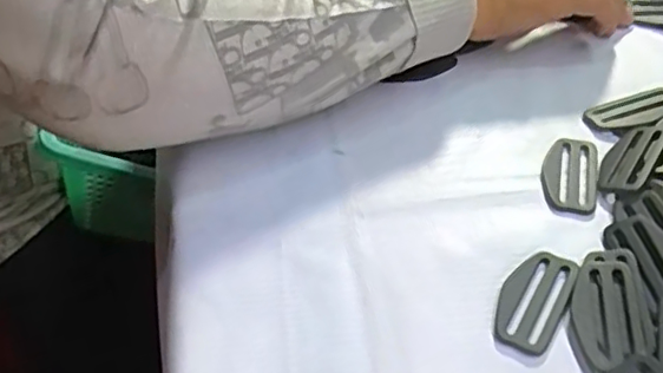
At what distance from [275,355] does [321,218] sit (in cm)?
8.6

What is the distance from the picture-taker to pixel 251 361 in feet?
1.001

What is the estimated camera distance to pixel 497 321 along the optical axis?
317mm

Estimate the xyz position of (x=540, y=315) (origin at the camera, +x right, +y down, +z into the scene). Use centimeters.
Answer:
(9.6, 5.9, 31.9)

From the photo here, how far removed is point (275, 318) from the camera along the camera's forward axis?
32.2 cm

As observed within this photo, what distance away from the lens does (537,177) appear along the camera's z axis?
1.288 feet

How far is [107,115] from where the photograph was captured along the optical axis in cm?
34.5

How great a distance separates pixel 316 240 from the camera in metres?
0.357

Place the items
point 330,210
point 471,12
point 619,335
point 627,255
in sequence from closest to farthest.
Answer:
point 619,335
point 627,255
point 330,210
point 471,12

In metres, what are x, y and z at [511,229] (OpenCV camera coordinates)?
(0.094, 0.022, 0.362)

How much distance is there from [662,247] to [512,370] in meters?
0.104

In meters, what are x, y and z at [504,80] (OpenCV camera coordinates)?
(0.117, -0.071, 0.471)

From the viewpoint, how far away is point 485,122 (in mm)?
435

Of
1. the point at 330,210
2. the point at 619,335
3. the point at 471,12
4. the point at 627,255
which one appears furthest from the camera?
the point at 471,12

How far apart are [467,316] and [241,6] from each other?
0.630 feet

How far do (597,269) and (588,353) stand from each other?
0.048m

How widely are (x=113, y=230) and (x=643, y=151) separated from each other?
0.413 meters

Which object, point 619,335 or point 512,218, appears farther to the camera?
point 512,218

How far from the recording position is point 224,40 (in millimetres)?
351

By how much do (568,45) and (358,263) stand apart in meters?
0.263

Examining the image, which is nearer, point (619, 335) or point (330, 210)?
point (619, 335)

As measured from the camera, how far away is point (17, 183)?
53.9cm

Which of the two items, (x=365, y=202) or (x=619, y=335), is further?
(x=365, y=202)
